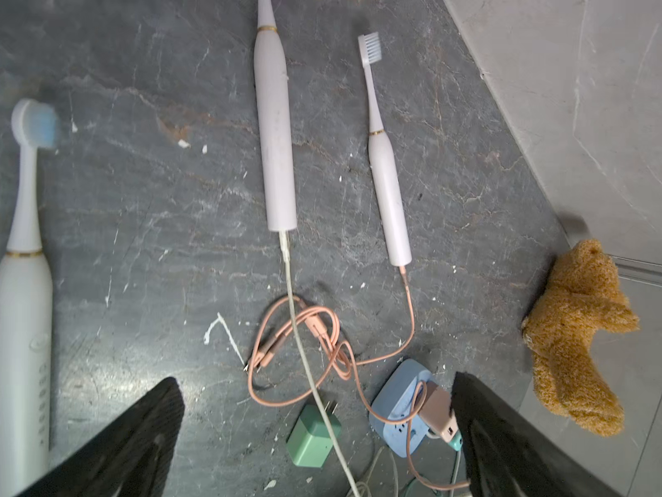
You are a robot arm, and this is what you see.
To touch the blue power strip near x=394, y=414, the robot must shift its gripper 0.090 metres to the right, 0.239 metres down and 0.146 metres forward.
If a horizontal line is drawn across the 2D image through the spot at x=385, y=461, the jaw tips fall above it.
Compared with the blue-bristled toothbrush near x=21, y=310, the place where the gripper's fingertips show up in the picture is lower.
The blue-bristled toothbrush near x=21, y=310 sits 0.173 metres from the gripper's fingertips.
